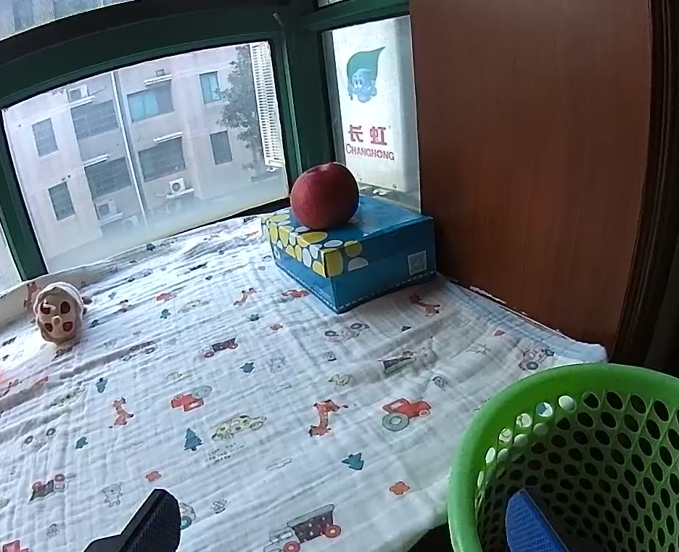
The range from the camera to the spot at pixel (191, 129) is 85.3 cm.
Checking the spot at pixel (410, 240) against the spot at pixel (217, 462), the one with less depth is the spot at pixel (217, 462).
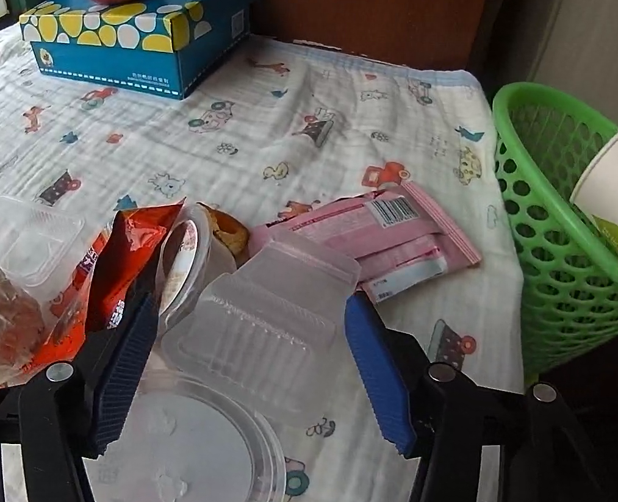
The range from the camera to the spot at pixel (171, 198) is 24.1 cm.
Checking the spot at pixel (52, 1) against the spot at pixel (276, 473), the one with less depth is the spot at pixel (276, 473).
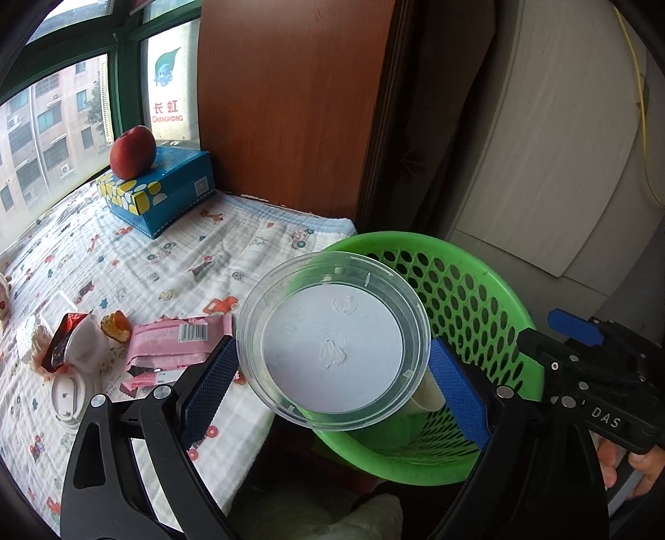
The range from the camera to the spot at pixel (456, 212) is 55.2 cm.
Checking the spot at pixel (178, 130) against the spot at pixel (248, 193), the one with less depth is the spot at pixel (248, 193).
